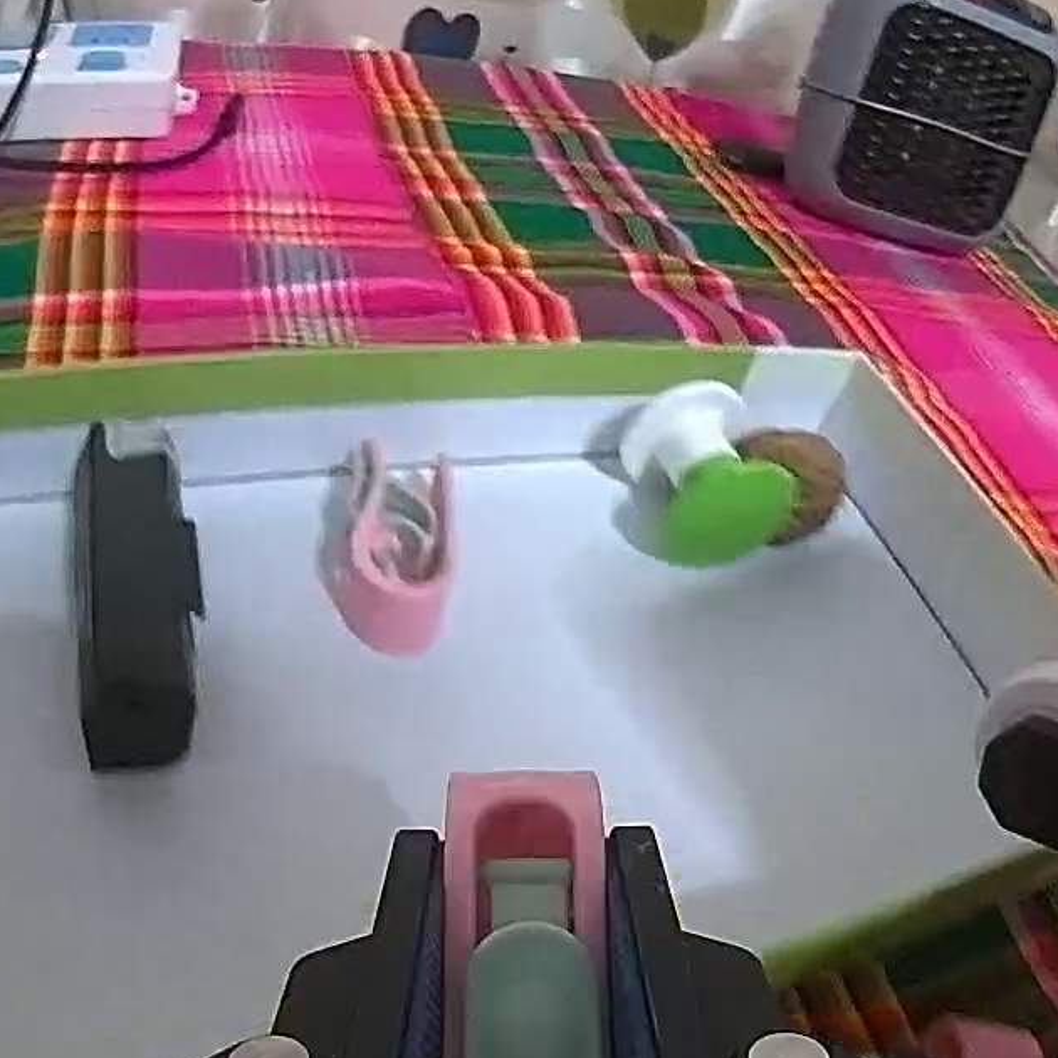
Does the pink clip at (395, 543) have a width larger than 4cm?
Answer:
Nope
